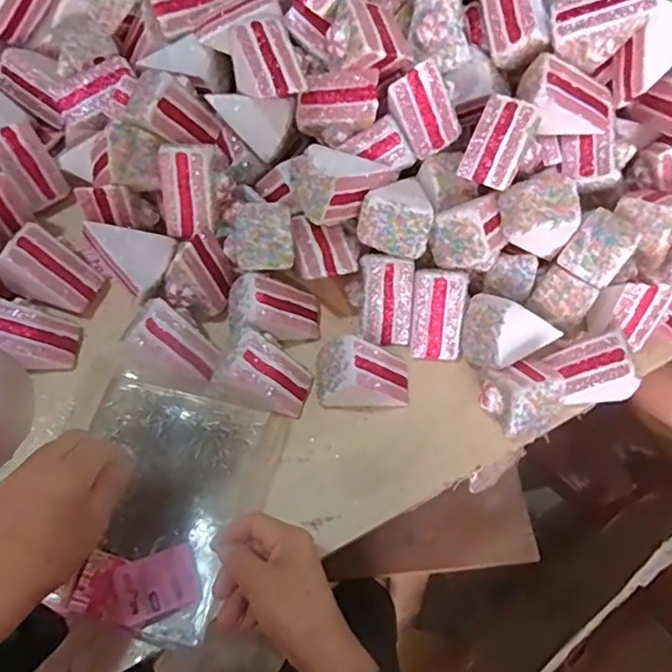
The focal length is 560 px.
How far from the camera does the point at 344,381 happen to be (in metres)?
0.497

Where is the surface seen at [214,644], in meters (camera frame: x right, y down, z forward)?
(-0.241, 0.610, 1.093)

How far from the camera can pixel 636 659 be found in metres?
1.127

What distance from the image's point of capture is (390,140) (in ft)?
1.800

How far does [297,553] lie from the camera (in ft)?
1.272

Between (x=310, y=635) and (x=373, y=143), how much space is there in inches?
17.12

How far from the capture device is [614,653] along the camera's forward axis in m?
1.143

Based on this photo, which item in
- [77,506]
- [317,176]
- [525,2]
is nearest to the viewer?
[77,506]

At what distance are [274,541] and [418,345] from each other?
0.827 feet

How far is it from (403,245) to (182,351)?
23.5 centimetres

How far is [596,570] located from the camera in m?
0.855

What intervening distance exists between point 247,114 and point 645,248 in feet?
1.366

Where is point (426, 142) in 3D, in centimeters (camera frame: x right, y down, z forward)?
(9.0, -19.1, 55.2)

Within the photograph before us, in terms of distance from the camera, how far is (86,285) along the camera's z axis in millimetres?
575

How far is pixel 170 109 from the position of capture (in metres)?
0.549

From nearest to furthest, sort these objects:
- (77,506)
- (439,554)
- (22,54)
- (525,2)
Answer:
1. (77,506)
2. (525,2)
3. (22,54)
4. (439,554)

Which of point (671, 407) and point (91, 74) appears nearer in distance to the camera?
point (91, 74)

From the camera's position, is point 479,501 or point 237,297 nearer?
point 237,297

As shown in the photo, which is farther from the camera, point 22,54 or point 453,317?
point 22,54

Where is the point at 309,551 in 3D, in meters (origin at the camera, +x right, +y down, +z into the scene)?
(-0.019, 0.153, 0.392)

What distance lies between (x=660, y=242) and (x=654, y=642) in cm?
99.7

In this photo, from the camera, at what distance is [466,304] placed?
55.2 cm

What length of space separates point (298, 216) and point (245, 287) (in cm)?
9.9
